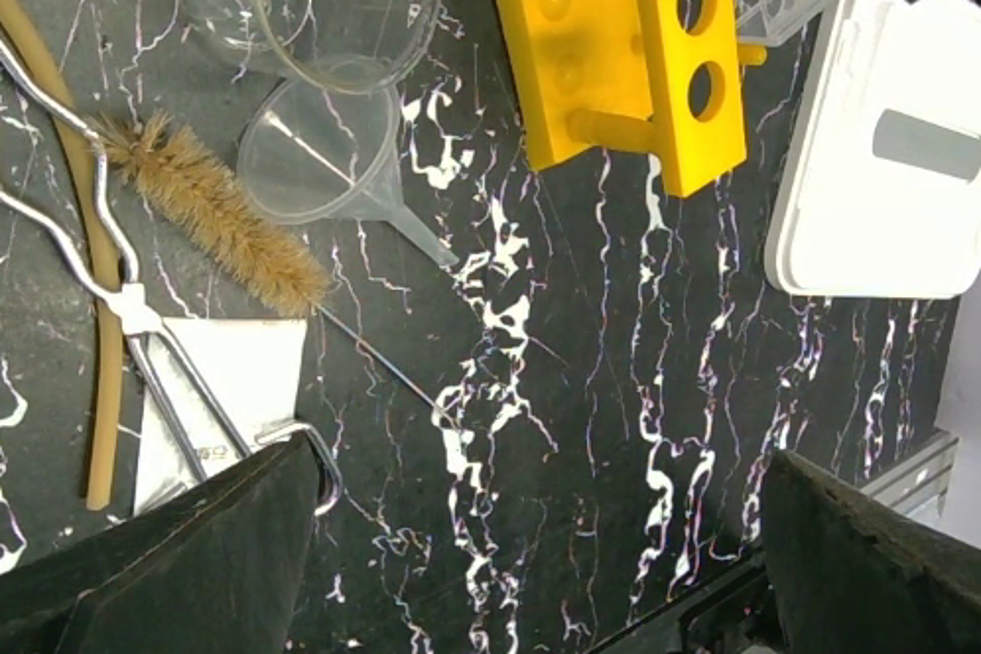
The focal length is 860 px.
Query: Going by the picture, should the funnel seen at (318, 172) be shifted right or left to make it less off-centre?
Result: right
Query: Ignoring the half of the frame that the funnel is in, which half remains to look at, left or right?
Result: right
